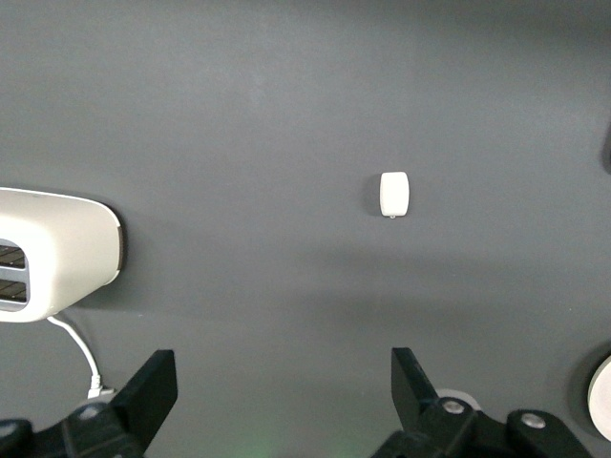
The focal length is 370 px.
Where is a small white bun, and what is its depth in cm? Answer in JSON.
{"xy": [393, 194], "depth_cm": 51.4}
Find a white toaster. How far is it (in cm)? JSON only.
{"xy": [52, 248], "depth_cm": 41.6}
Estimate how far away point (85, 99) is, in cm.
52.2
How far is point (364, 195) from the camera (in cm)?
54.1
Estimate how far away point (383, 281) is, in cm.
57.0
